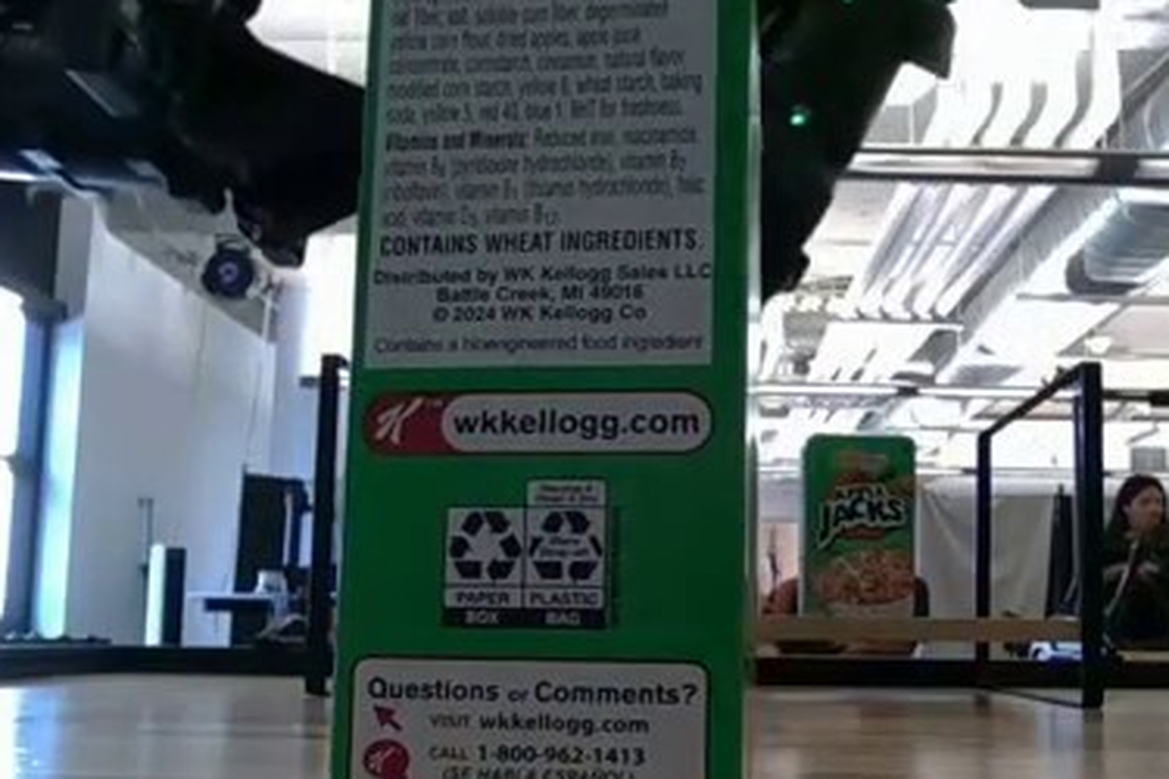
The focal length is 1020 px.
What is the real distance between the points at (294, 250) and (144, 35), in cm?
13.4
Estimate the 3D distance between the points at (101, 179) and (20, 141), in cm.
3.0
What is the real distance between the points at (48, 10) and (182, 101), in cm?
4.6
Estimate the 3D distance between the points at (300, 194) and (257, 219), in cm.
3.5
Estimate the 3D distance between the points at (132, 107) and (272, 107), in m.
0.055
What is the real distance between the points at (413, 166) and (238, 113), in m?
0.078
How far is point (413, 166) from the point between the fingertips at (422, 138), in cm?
2.2
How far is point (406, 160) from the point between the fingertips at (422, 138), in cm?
2.3
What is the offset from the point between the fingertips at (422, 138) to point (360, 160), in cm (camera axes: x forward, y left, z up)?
2.2, 3.2, -0.1
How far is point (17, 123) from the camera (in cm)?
38.9
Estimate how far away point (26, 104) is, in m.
0.385
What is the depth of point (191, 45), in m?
0.357
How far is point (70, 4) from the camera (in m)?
0.319
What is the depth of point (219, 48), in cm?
36.9
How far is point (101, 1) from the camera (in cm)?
31.9
